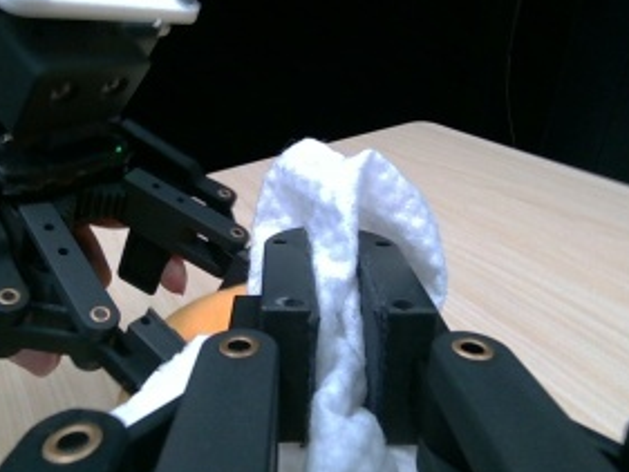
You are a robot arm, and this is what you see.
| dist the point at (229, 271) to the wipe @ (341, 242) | 9.3 cm |
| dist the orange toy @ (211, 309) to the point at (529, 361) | 21.9 cm |
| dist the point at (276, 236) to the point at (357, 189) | 1.8 cm |
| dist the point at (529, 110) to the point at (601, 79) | 20.7 cm |
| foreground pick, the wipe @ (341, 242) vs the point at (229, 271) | The wipe @ (341, 242) |
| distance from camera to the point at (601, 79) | 152.1 cm |
